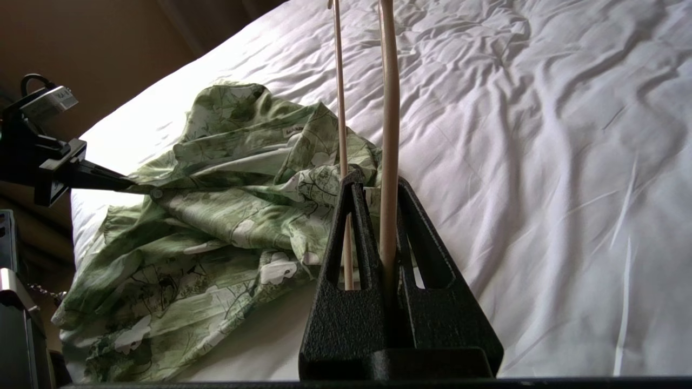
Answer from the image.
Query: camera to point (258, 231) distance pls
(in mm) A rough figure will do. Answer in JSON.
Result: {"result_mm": 412}
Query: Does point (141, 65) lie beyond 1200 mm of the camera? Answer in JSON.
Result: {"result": true}
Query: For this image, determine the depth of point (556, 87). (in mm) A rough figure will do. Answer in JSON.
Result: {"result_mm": 458}
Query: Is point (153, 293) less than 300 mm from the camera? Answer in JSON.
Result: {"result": false}
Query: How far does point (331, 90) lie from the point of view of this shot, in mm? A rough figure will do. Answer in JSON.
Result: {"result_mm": 616}
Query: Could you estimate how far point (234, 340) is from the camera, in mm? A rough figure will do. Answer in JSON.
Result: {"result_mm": 374}
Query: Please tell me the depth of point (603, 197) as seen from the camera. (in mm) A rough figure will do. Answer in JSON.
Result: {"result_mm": 345}
